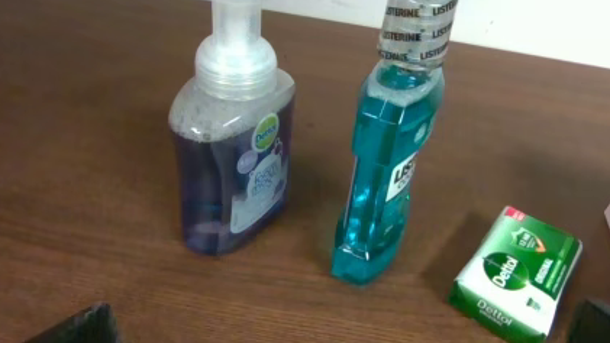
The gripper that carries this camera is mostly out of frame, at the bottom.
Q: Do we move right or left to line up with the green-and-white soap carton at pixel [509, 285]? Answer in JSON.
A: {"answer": "right"}
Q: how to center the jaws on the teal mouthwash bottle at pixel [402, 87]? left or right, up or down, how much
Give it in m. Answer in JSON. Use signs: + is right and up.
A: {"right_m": 0.023, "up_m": 0.008}
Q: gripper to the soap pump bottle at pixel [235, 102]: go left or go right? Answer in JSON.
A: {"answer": "left"}
